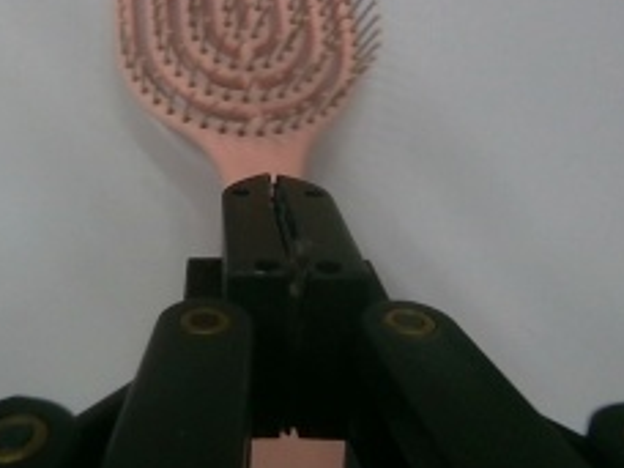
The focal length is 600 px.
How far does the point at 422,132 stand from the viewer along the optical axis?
7.32 inches

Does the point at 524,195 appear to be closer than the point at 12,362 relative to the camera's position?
No

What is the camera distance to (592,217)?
19.6cm

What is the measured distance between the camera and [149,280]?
0.159 meters

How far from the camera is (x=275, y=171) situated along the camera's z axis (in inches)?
6.02

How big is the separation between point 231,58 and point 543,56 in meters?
0.103

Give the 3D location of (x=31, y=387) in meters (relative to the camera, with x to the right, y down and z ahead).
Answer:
(-0.073, 0.040, 0.148)

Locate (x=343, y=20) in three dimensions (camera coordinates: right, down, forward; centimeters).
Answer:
(0.9, -6.2, 17.3)

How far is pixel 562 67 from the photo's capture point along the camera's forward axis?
0.202m

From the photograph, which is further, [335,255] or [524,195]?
[524,195]

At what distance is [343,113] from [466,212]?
1.84 inches

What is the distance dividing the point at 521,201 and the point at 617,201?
1.24 inches

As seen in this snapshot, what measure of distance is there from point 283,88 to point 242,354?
0.111 m

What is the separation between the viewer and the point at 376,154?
0.595 ft

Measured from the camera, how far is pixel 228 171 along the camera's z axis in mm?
150

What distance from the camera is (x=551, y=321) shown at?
0.188 metres

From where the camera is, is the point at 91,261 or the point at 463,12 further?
the point at 463,12

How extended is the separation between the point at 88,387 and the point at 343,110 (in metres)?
0.107

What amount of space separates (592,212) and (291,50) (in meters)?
0.105

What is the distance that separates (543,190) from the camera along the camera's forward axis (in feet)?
0.635

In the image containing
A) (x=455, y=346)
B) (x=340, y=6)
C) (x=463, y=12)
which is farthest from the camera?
(x=463, y=12)

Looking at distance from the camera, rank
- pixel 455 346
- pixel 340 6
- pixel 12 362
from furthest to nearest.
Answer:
pixel 340 6 → pixel 12 362 → pixel 455 346

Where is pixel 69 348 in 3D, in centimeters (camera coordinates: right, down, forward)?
(-6.4, 3.1, 15.2)
